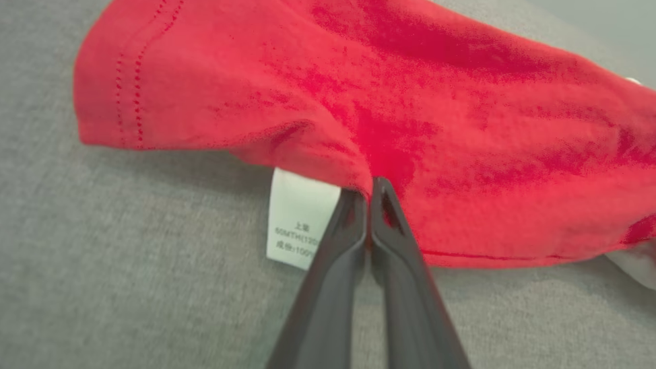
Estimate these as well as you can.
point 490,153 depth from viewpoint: 143 mm
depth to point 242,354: 111 mm
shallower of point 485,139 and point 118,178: Point 118,178
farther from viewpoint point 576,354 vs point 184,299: Point 576,354
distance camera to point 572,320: 144 mm
